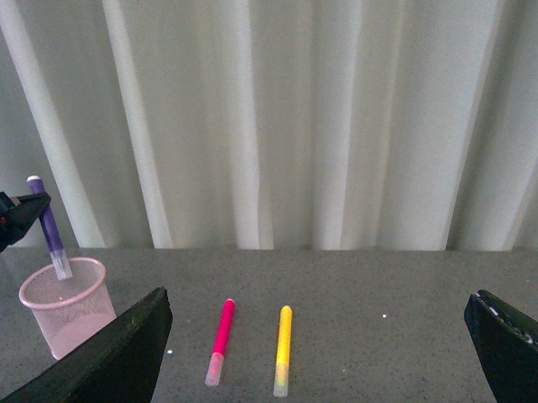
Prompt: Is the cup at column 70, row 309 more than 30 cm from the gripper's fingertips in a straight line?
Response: Yes.

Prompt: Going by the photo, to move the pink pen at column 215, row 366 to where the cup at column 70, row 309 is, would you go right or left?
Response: Left.

